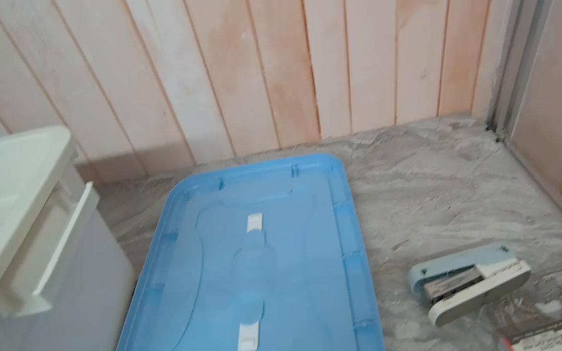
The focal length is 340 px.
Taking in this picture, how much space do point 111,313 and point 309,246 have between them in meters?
0.203

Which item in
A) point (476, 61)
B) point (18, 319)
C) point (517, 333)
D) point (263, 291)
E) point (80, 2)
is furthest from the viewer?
point (476, 61)

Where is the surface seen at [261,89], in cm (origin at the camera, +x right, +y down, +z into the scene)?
(-2.4, -11.1, 48.7)

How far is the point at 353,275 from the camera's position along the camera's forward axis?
1.105ft

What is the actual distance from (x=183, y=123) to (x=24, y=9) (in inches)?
7.91

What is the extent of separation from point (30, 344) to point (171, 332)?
0.409ft

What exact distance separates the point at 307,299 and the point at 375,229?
0.114m

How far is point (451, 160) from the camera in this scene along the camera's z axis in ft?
1.427

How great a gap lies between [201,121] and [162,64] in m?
0.085

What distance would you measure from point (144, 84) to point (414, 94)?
380 millimetres

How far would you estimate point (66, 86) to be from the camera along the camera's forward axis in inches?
18.93

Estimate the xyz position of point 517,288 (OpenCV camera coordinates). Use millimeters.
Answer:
(222, 99, 286)

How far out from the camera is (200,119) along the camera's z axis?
1.673 feet

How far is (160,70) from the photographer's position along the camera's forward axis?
472 mm

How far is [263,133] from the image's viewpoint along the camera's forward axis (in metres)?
0.524

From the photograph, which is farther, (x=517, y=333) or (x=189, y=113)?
(x=189, y=113)

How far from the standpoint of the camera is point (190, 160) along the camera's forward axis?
1.793ft

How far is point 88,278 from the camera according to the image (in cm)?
30.9

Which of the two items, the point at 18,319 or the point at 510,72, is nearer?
the point at 18,319

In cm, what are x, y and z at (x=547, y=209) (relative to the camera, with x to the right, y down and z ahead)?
(30.1, 3.6, 34.4)

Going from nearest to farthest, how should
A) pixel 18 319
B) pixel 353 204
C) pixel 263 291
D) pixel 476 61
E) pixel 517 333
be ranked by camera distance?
1. pixel 18 319
2. pixel 517 333
3. pixel 263 291
4. pixel 353 204
5. pixel 476 61

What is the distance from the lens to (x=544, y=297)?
0.278 metres
